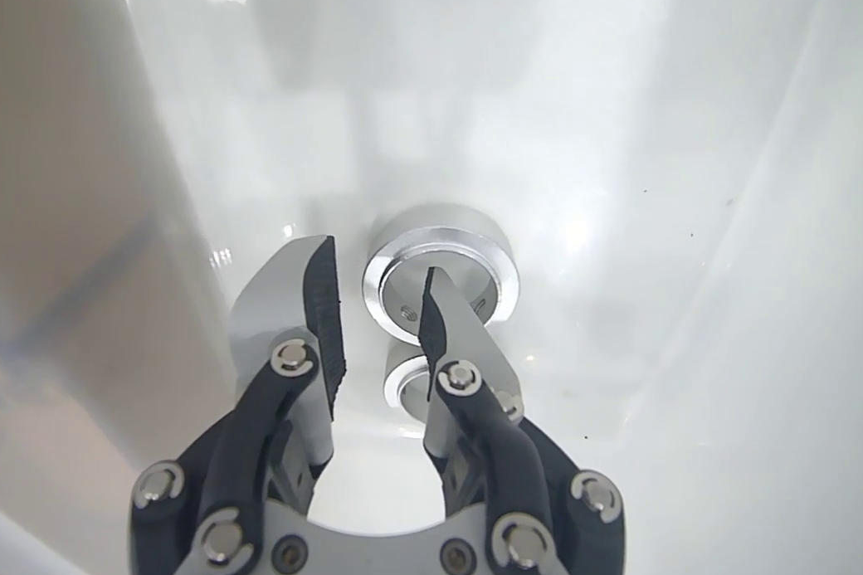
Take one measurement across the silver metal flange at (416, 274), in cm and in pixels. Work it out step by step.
True span ~ 4.8 cm
Edges: (363, 290), (510, 249)
Apparent span = sqrt((510 - 363)**2 + (290 - 249)**2) = 153 px
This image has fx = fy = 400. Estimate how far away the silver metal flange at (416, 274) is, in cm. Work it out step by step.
Distance from the camera = focal length * true span / apparent span = 400 * 4.8 / 153 = 12.5 cm
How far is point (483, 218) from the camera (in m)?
0.122
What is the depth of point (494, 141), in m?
0.109
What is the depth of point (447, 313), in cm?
10.8
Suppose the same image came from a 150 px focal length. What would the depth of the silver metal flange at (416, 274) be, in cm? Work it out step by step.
Distance from the camera = focal length * true span / apparent span = 150 * 4.8 / 153 = 4.7 cm
